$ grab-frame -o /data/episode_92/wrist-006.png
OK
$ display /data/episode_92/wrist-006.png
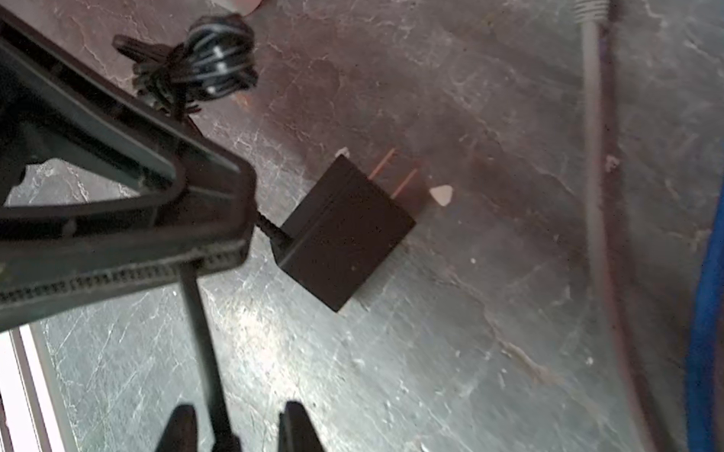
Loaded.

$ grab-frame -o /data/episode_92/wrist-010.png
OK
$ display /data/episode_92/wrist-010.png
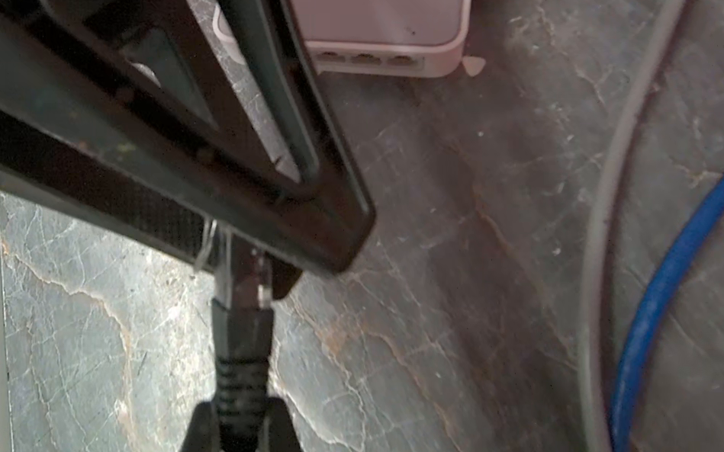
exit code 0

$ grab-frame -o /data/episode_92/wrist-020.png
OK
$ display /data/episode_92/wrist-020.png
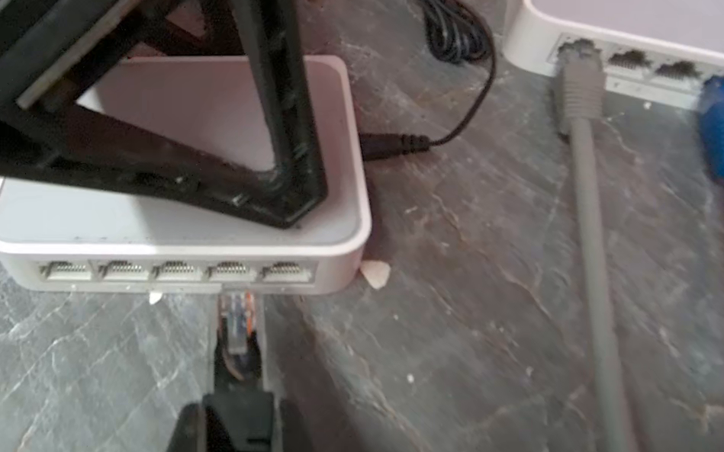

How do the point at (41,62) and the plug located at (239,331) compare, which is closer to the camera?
The point at (41,62)
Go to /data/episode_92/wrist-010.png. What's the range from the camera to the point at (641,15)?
About 8.6 inches
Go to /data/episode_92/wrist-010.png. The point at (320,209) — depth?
About 3.6 inches
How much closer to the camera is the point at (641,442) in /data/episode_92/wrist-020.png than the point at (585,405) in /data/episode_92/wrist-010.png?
1.7 inches
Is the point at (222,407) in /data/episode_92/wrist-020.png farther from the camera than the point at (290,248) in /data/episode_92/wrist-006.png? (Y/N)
N
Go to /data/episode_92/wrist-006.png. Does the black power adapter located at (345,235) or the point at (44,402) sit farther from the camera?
The point at (44,402)
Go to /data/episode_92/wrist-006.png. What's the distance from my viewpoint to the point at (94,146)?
About 4.1 inches
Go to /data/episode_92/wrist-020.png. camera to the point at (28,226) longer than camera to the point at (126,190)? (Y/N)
Y
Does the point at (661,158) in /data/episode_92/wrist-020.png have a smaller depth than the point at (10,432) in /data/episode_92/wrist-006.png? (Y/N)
Y
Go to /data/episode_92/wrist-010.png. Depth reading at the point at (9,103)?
About 2.5 inches
